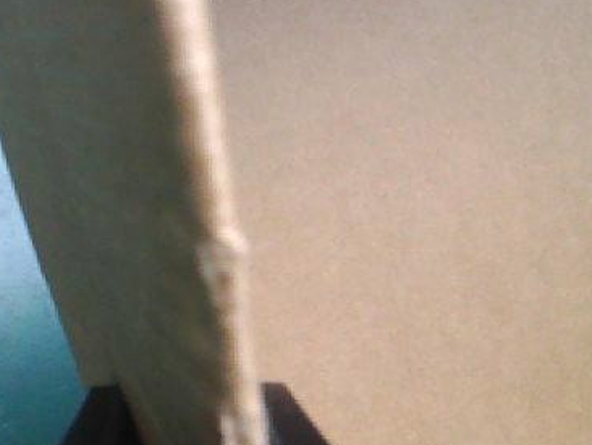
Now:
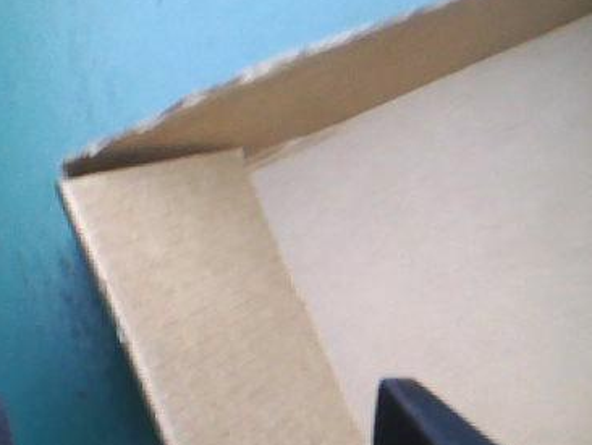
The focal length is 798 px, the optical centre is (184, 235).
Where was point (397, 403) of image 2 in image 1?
on the gripper
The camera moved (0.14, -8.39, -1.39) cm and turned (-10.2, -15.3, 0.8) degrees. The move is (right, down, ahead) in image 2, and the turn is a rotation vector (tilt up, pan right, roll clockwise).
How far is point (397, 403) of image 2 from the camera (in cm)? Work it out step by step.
In image 1: it moves with the camera, so can't triangulate
Depth by eye ~ 10.7 cm
